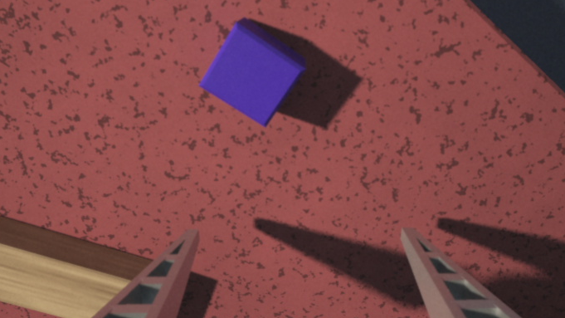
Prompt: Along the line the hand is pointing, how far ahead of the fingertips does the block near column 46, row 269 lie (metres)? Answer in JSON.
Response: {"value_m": 0.008}

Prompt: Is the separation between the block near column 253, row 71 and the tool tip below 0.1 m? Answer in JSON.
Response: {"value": true}

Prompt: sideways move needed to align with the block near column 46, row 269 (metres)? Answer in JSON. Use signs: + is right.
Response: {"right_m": -0.110}

